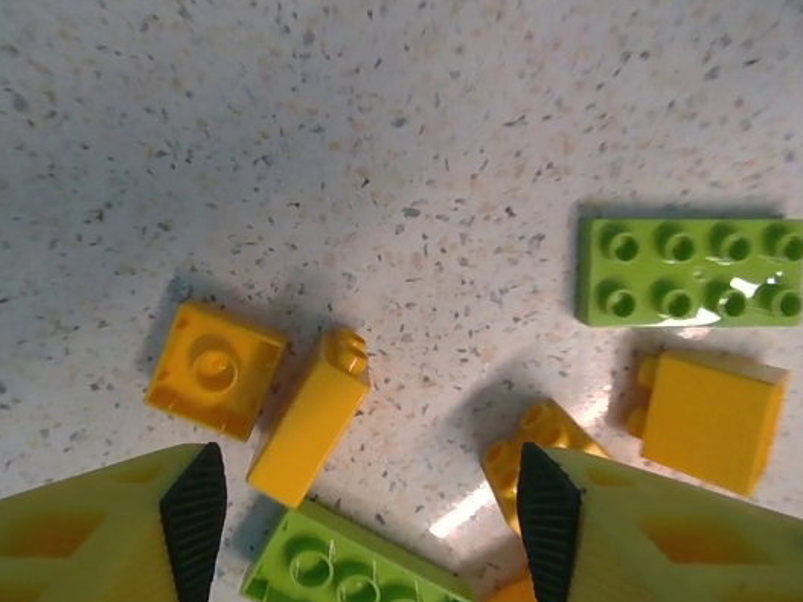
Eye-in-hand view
Input: Pretend the robot grabs the orange lego at (220, 358) and brings it to the green brick at (727, 273). Does the gripper carry it left or right in the frame?
Output: right
Input: I'm curious, is the orange lego at (220, 358) wider than 1 centimetre?
Output: yes
